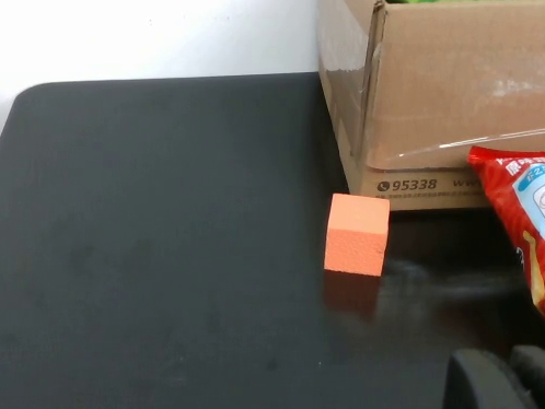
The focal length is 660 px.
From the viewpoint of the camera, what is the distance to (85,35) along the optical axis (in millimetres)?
610

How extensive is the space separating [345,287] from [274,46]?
299 mm

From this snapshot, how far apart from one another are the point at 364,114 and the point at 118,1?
0.286 m

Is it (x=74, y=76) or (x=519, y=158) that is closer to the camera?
(x=519, y=158)

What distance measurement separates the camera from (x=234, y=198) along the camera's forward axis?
493 mm

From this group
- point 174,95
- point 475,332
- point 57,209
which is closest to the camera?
point 475,332

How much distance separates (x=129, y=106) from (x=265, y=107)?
123 millimetres

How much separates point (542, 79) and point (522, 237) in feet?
0.319

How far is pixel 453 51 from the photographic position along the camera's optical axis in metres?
0.392

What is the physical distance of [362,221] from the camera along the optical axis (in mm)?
416

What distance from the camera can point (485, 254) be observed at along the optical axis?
0.447 m

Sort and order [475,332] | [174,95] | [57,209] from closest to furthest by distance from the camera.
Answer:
[475,332], [57,209], [174,95]

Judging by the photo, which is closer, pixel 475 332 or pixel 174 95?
pixel 475 332

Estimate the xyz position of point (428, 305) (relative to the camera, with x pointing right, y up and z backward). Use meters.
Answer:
(0.095, -0.062, -0.410)

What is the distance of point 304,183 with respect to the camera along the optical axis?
0.508m

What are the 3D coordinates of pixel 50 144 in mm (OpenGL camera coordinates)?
(-185, 50, -547)

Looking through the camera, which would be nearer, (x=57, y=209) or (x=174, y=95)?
(x=57, y=209)

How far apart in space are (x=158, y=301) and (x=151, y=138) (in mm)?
190

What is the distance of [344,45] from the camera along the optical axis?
0.482 meters

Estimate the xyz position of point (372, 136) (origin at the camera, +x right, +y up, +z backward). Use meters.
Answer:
(0.064, 0.044, -0.428)

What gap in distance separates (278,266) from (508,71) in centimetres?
18.2

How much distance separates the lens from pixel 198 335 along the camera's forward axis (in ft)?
1.273

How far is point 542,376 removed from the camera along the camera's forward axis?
0.100m
